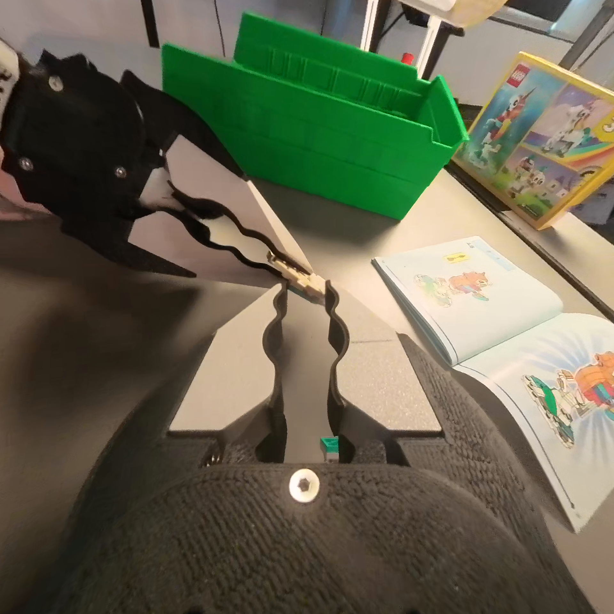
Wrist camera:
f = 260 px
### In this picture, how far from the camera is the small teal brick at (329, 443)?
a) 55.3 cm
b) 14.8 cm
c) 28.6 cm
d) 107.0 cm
b

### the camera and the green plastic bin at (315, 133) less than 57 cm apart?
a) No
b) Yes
b

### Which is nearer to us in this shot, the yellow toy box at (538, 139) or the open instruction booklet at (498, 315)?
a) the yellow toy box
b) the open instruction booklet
b

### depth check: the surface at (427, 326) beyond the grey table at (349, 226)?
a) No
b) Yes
a

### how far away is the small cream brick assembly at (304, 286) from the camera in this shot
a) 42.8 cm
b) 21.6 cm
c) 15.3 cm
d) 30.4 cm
c

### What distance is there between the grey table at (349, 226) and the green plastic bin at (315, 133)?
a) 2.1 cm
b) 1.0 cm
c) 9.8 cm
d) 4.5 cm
c

